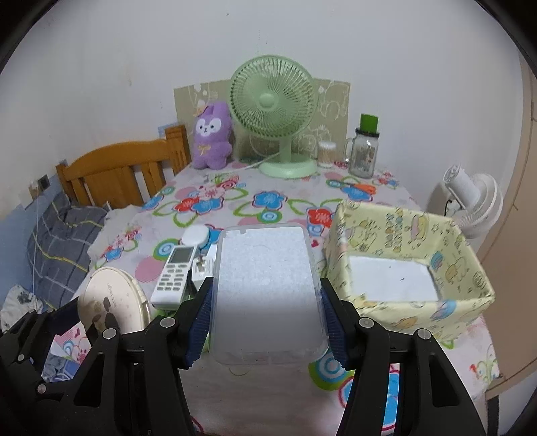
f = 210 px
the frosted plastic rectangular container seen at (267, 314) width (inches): 2.2
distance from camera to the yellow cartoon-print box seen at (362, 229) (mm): 259
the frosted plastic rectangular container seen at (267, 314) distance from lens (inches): 3.6
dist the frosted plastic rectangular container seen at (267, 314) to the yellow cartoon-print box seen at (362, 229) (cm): 21.5
